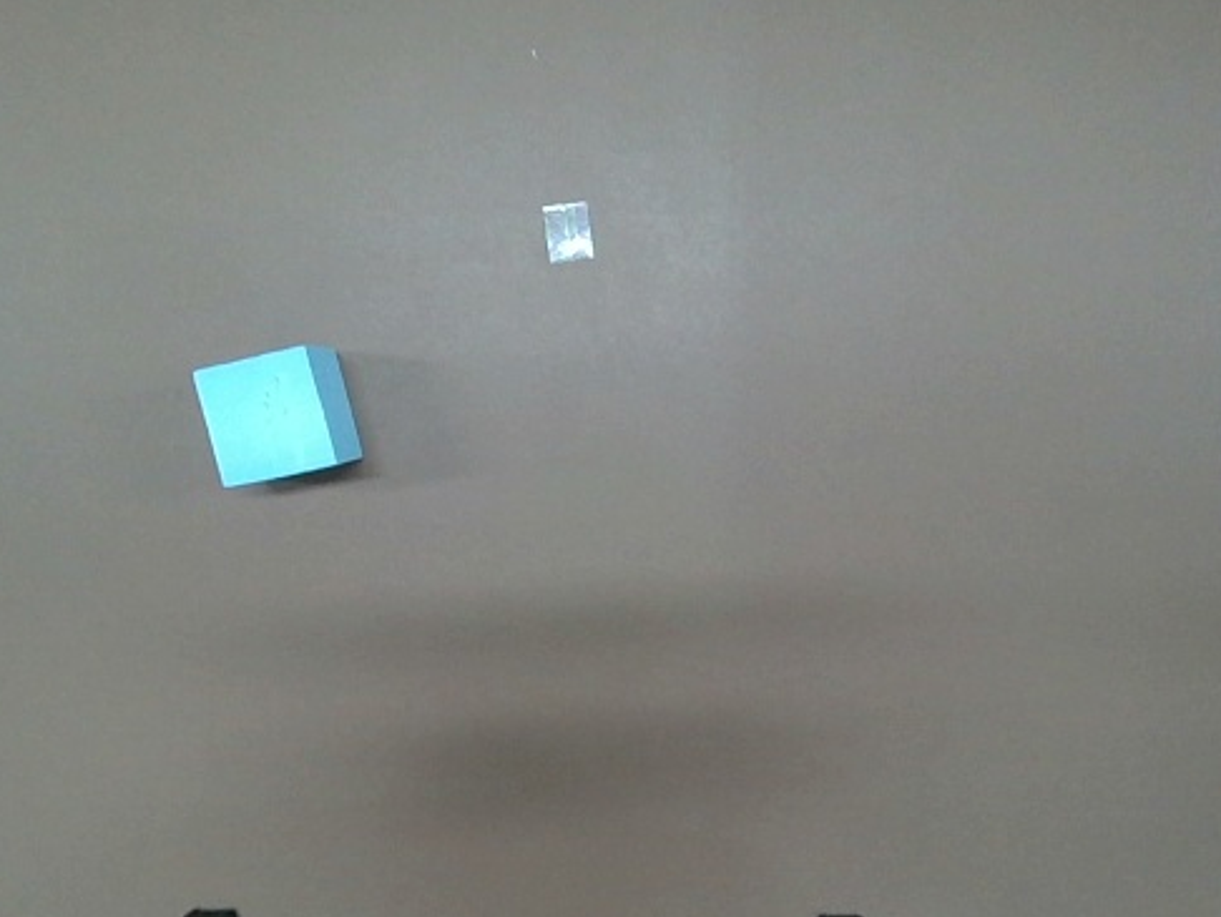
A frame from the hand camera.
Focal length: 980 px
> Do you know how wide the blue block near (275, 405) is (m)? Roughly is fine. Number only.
0.07
